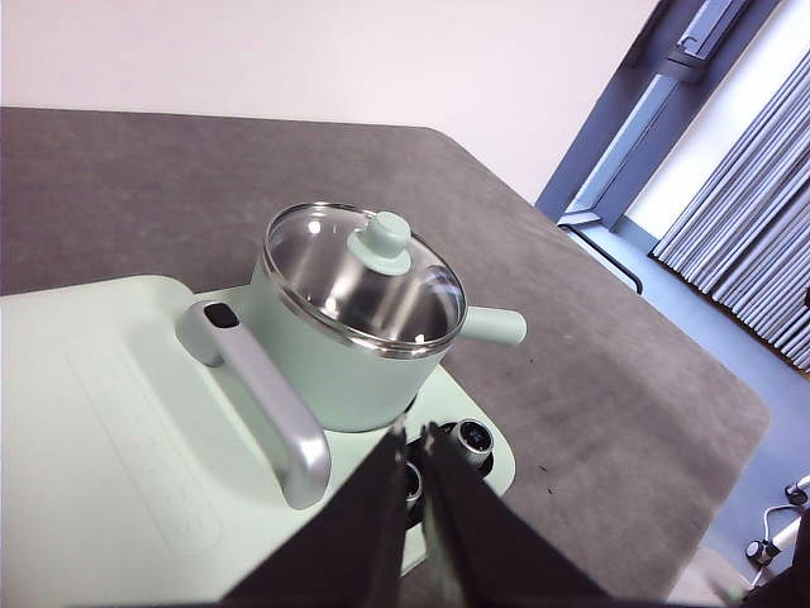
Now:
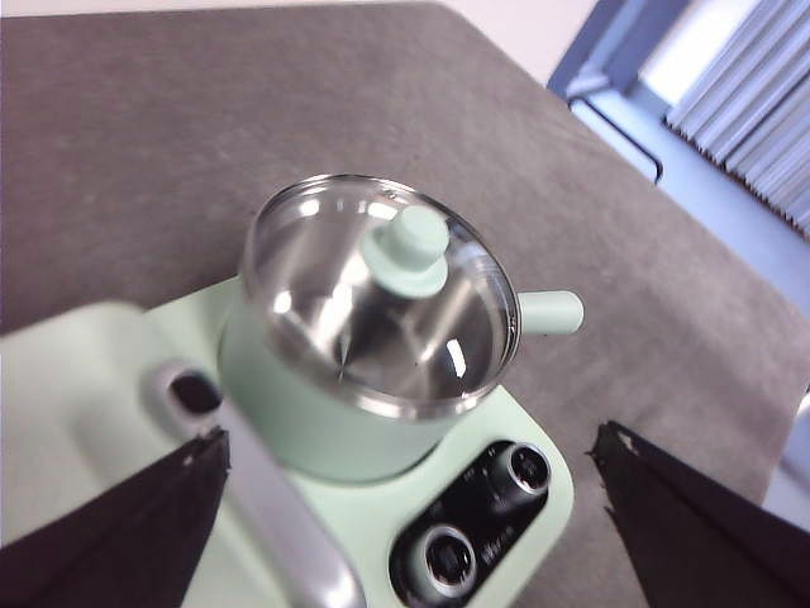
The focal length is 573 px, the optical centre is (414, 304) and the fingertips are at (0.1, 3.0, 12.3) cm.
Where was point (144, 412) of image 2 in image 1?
[182, 337]
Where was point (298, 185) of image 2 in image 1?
[303, 206]
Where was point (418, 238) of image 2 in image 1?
[387, 229]
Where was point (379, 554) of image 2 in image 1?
[352, 465]
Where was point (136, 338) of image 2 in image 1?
[177, 294]
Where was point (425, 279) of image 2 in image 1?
[394, 263]
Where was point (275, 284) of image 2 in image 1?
[286, 271]
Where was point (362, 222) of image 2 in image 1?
[349, 233]
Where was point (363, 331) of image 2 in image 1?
[349, 310]
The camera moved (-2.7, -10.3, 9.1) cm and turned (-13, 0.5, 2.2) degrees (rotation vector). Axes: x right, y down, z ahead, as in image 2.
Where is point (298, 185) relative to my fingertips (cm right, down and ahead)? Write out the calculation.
Match in image 1: (303, 206)
Lens distortion: small
With the camera's turn undone = (303, 206) rotated by (13, -0.5, -2.2) degrees = (284, 69)
Disparity in y = 69 - 185 = -116 px
Pixels from centre = 69 - 304 = -235 px
Depth = (focal length × move down - pixels from centre × move ahead) / disparity = (573 × (-10.3) - (-235) × 9.1) / (-116) = (-5901.9 - (-2138.5)) / (-116) = -3763.4 / (-116) = 32.4 cm
Right of the camera = (x - centre x) × depth / focal length = (298 - 414) × 32.4 / 573 = -6.6 cm
Down from the camera = (y - centre y) × depth / focal length = (185 - 304) × 32.4 / 573 = -6.7 cm
Offset = (right, down, depth) - fingertips = (-6.6, -6.7, 32.4) - (0.1, 3.0, 12.3) = (-6.7, -9.7, 20.1) cm
Between the fingers? no
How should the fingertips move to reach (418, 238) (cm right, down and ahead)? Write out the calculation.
Match in image 1: (387, 229)
Lens distortion: small
With the camera's turn undone = (387, 229) rotated by (13, -0.5, -2.2) degrees = (375, 92)
Disparity in y = 92 - 238 = -146 px
Pixels from centre = 92 - 304 = -212 px
Depth = (focal length × move down - pixels from centre × move ahead) / disparity = (573 × (-10.3) - (-212) × 9.1) / (-146) = (-5901.9 - (-1929.2)) / (-146) = -3972.7 / (-146) = 27.2 cm
Right of the camera = (x - centre x) × depth / focal length = (418 - 414) × 27.2 / 573 = 0.2 cm
Down from the camera = (y - centre y) × depth / focal length = (238 - 304) × 27.2 / 573 = -3.1 cm
Offset = (right, down, depth) - fingertips = (0.2, -3.1, 27.2) - (0.1, 3.0, 12.3) = (0.1, -6.1, 14.9) cm
Between the fingers? no
